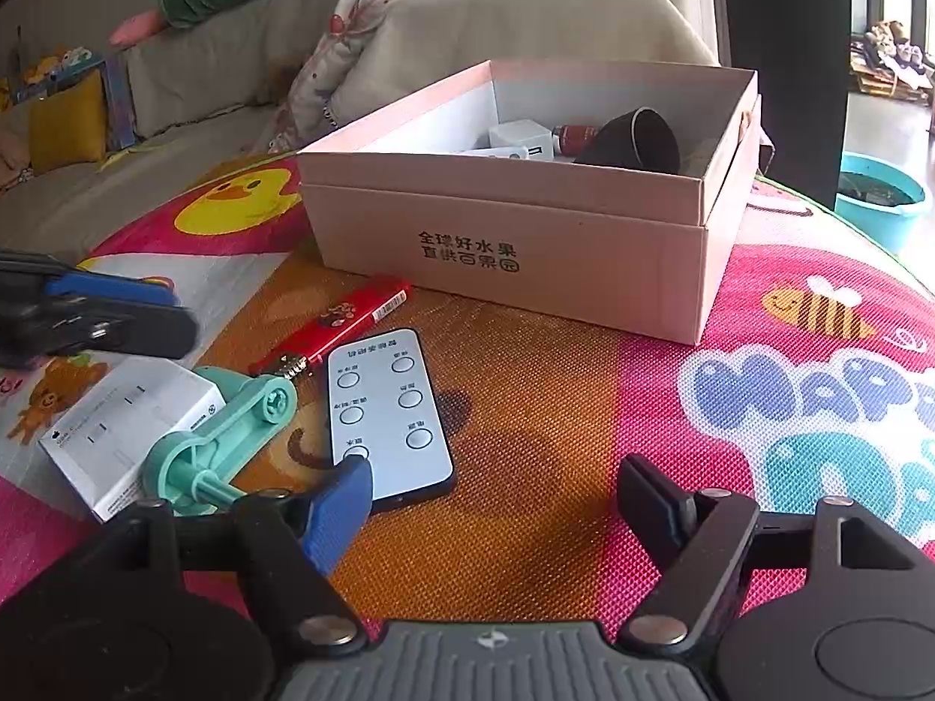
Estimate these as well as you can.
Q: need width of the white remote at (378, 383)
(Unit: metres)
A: Looks like 0.037 m.
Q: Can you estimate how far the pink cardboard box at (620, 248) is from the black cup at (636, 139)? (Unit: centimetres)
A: Estimated: 12.8 cm.
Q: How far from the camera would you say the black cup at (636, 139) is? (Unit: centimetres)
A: Close to 29.1 cm.
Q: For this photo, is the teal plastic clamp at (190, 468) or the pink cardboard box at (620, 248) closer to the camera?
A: The teal plastic clamp sits closer.
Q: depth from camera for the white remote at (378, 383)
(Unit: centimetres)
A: The white remote at (378, 383) sits about 20.3 cm away.
